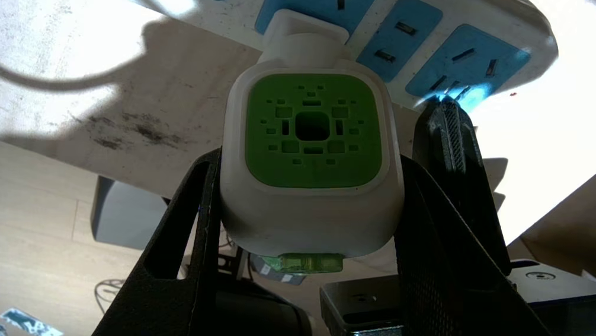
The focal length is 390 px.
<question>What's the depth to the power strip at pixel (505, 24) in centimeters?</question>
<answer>Estimated at 14.0 centimetres.</answer>
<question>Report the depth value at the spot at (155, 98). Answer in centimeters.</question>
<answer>Roughly 19.4 centimetres from the viewpoint.</answer>
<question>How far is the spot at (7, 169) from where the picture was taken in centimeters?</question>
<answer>I'd estimate 111.6 centimetres.</answer>
